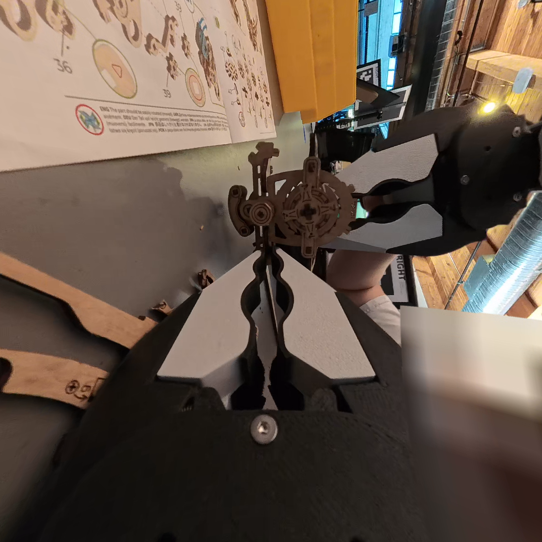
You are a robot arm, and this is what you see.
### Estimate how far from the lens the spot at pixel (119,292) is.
approximately 76 millimetres

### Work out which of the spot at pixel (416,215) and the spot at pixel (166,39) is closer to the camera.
the spot at pixel (166,39)

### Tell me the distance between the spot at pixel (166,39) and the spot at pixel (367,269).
approximately 337 millimetres

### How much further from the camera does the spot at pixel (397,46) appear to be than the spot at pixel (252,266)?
approximately 4377 millimetres

